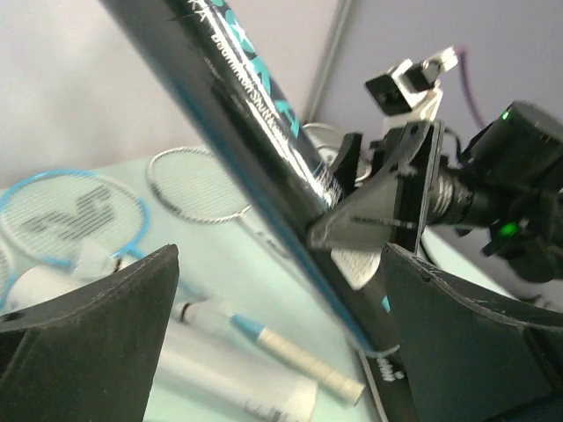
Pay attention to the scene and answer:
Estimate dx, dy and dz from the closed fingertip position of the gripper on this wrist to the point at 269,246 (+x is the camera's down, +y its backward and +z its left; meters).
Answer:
(0.043, -0.483, 0.025)

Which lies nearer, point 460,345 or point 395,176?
point 460,345

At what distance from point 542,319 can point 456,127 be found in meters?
0.781

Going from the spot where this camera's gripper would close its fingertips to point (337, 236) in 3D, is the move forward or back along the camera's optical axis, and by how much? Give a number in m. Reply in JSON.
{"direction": "forward", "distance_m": 0.095}

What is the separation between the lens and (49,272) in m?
0.439

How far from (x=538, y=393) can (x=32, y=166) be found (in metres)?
0.741

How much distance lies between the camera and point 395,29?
77.5 cm

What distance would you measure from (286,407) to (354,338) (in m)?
0.164

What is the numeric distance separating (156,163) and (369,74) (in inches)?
22.10

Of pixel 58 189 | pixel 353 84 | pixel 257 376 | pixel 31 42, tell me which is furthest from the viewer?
pixel 353 84

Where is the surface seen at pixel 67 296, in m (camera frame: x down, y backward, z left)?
(0.022, -0.092, 0.059)

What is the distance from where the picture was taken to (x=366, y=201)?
247 millimetres

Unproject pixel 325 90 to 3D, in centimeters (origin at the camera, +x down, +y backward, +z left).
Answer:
(-35.3, -97.9, -11.8)

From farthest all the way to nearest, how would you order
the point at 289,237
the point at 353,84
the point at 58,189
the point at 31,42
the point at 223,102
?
the point at 353,84
the point at 58,189
the point at 31,42
the point at 289,237
the point at 223,102

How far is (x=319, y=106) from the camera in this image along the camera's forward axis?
1015 millimetres

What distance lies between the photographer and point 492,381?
72 millimetres

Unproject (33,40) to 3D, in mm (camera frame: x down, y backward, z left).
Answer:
(-251, -493, 363)

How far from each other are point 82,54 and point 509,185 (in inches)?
24.31

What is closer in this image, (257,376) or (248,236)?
(257,376)

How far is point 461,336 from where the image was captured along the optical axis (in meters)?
0.084

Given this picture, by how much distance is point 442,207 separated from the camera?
0.933ft

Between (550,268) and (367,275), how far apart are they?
16.2cm

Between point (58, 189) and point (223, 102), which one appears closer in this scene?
point (223, 102)

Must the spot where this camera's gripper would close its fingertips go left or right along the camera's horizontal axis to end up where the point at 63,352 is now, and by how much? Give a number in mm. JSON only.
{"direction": "left", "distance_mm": 45}

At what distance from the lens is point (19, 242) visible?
51.4 centimetres

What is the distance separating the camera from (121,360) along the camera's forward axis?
0.318 ft

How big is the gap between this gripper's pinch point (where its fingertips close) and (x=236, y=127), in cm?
10.3
